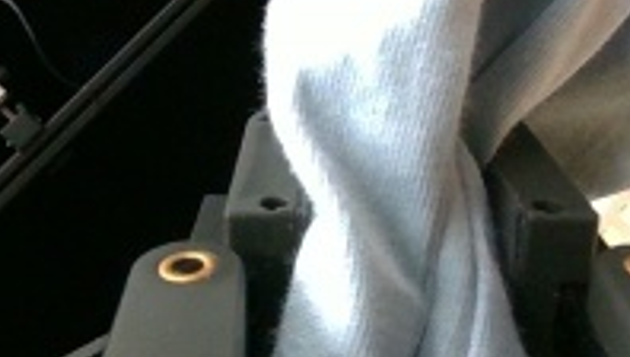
Q: Tell me how far into the scene the surface at [97, 196] sits, measured from the camera. [mm] Write numbers in words.
A: Nine hundred seventy-nine millimetres.
Q: How far does the cloth at pixel [466, 167] lie from the point of view of this shot in mm? Write numbers in words.
A: Eighty-one millimetres.
Q: Tell me the distance between the surface at [128, 218] and the cloth at pixel [466, 167]. [mm] Write numbers in words.
A: Nine hundred sixty-one millimetres.
Q: 50 millimetres — is the surface at [501, 14] closer than that to the camera?
A: No.
Q: Let me know the depth of the surface at [154, 103]. [mm] Write numbers in words.
A: Nine hundred eighty-three millimetres.
Q: what is distance between the surface at [501, 14] and the surface at [510, 132]
[mm] Write numbers in words.
A: Sixteen millimetres.
Q: Give me the range from the camera to the surface at [370, 11]. [mm] Write numbers in words.
A: Seventy-five millimetres.
